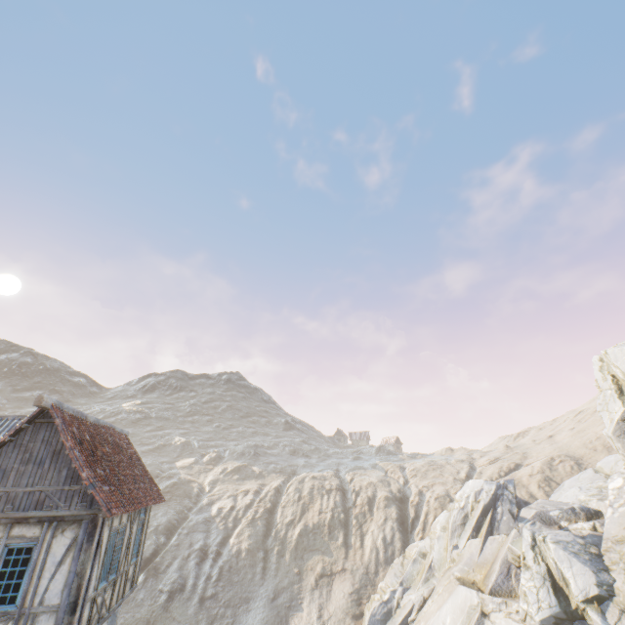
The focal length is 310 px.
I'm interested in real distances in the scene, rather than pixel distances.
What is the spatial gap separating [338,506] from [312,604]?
13501mm

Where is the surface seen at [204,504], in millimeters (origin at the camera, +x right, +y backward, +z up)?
(-14082, -40781, -25042)

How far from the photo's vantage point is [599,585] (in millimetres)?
16219

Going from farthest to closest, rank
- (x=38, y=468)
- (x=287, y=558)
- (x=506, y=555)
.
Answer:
(x=287, y=558) → (x=506, y=555) → (x=38, y=468)

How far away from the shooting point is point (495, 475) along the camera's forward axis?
41.8 meters

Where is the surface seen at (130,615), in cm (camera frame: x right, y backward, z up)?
(-1443, -2477, -2403)

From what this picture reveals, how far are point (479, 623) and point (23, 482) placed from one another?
25252 millimetres

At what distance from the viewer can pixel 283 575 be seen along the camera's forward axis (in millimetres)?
29812

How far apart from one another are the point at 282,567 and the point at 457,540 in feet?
55.6

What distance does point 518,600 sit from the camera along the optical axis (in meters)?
18.9

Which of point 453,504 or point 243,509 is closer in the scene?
point 453,504

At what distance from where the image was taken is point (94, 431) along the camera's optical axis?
11602mm

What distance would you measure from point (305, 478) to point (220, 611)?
23.4 m

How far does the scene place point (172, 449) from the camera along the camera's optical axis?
202 feet

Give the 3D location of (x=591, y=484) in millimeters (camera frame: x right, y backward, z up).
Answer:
(23281, -26094, -14392)

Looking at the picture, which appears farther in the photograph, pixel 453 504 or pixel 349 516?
pixel 349 516

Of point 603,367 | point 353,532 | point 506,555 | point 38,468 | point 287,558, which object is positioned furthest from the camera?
point 353,532

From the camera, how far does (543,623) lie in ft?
54.4

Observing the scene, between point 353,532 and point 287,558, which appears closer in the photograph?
point 287,558

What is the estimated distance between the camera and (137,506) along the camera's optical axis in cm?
1066

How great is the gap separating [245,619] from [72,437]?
87.1ft

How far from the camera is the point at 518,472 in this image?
3991 centimetres

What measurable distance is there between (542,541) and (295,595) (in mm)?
20946
